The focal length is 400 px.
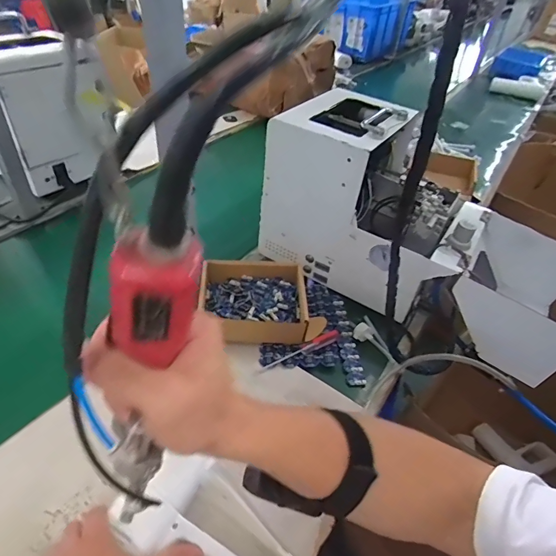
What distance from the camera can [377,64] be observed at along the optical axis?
68.95 inches

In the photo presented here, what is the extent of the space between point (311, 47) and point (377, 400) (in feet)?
3.599

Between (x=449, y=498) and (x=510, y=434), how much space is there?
1.145m

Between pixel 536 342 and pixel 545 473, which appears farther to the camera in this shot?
pixel 545 473

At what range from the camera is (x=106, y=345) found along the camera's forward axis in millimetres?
216

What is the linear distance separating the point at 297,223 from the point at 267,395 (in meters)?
0.277

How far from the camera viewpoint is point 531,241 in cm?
69.5

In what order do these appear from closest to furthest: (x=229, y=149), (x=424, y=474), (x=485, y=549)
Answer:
(x=485, y=549) → (x=424, y=474) → (x=229, y=149)

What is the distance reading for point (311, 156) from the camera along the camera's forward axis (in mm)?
571

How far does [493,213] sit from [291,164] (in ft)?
1.168

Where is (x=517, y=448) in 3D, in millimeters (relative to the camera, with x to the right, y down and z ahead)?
(759, 540, 1271)

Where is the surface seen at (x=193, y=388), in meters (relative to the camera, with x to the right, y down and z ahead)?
(-0.047, 0.062, 0.225)

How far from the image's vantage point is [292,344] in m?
0.606

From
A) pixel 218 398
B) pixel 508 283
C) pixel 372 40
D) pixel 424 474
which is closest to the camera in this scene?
pixel 218 398

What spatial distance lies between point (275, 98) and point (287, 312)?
0.802 m

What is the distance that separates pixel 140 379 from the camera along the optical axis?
207mm

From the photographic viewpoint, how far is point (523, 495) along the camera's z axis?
0.295m

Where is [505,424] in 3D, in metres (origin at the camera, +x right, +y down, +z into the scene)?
(0.706, 0.453, 1.244)

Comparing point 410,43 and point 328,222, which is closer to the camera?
point 328,222

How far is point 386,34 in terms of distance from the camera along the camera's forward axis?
162.4cm

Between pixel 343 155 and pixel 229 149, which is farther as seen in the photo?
pixel 229 149

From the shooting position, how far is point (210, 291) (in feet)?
2.152

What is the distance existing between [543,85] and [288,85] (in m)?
1.582
